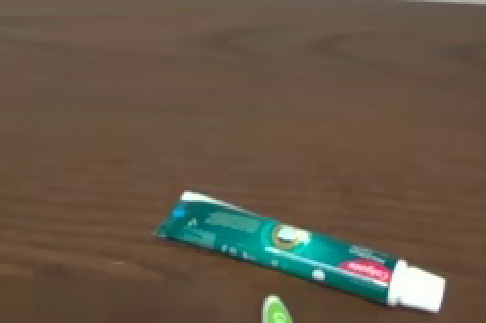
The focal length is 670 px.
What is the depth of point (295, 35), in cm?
54.5
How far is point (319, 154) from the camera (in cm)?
41.1
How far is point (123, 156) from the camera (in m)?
0.395
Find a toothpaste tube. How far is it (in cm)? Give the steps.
Position in the image: (209, 225)
Edge pixels: (173, 213), (442, 294)
Size in the image = √((442 − 173)² + (294 − 213)²) = 281 px
True size ≈ 14.0 cm
Depth = focal length × true size ÷ size in the image = 670 × 14.0 ÷ 281 = 33.4 cm
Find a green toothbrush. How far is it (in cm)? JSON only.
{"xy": [278, 321], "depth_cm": 28.0}
